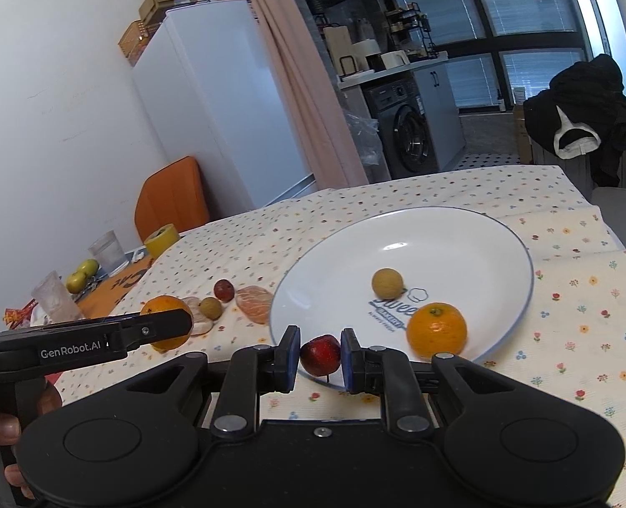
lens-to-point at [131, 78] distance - 1.149 m
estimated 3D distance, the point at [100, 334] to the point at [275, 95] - 1.199 m
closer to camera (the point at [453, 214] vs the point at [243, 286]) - the point at [453, 214]
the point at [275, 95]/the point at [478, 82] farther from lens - the point at [478, 82]
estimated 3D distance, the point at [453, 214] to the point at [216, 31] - 1.128 m
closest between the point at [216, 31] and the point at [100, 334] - the point at [100, 334]
